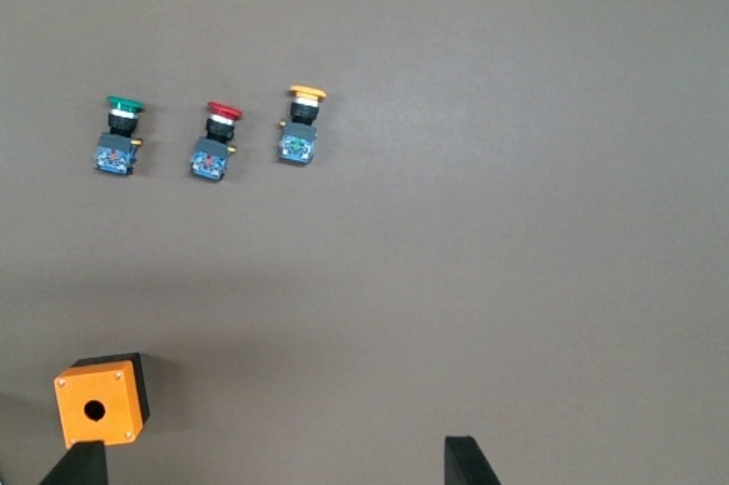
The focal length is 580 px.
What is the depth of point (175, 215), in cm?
62.8
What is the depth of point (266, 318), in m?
0.643
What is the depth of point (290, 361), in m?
0.649
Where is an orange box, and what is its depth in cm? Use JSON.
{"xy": [100, 392], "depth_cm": 58.3}
